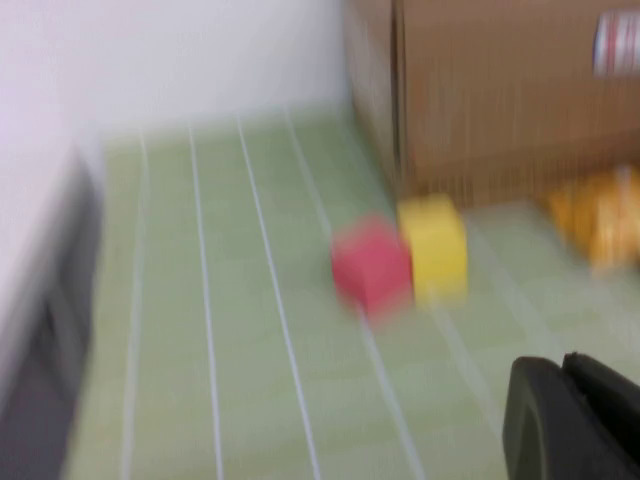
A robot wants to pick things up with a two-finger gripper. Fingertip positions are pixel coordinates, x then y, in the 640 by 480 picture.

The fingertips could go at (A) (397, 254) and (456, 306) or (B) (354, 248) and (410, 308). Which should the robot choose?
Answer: B

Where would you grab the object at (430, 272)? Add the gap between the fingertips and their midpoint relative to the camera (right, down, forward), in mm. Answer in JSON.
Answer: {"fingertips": [[354, 310], [469, 261]], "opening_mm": 90, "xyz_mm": [64, 24, 399]}

